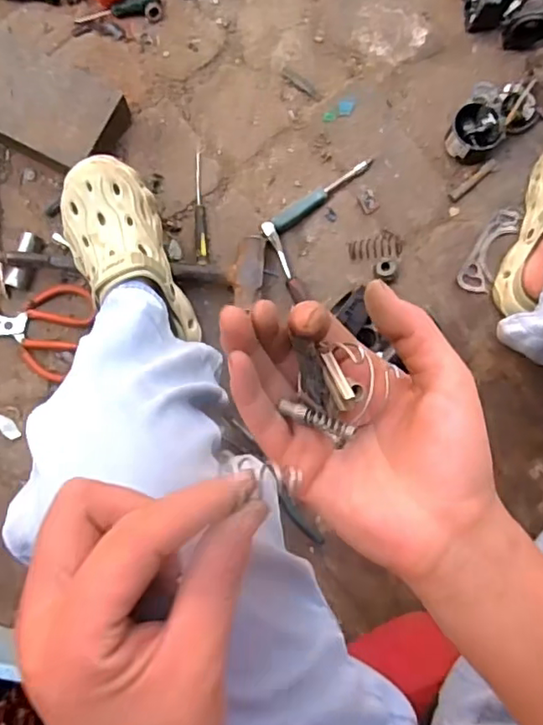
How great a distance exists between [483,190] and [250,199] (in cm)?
31.6

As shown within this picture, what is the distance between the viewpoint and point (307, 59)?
2.615ft

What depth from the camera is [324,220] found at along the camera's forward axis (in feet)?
2.57

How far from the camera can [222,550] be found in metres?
0.20

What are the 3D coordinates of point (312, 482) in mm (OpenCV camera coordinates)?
(19, 54, 264)

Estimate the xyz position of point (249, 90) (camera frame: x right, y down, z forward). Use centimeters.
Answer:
(-2.9, -37.1, 79.7)

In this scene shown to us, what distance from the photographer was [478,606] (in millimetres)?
253

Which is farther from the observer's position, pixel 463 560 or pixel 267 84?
pixel 267 84

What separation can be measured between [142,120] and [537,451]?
68.3 centimetres

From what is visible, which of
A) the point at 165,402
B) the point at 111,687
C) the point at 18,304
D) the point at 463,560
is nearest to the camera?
the point at 111,687

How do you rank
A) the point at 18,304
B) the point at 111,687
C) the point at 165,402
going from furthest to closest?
the point at 18,304 → the point at 165,402 → the point at 111,687

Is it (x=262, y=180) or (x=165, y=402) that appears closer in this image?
(x=165, y=402)

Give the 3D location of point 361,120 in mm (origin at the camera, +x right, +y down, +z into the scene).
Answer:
(124, -329, 793)

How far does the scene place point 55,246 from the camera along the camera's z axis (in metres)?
0.78

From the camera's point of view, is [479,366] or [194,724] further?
[479,366]

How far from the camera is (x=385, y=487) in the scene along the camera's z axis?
25.7cm

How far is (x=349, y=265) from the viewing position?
778 millimetres

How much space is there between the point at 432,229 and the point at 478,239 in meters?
0.06

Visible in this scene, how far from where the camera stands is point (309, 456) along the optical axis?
0.872ft

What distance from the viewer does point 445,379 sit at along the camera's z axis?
25.1cm

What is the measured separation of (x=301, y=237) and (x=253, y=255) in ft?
0.26

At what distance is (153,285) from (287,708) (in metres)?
0.46

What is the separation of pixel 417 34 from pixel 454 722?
808mm
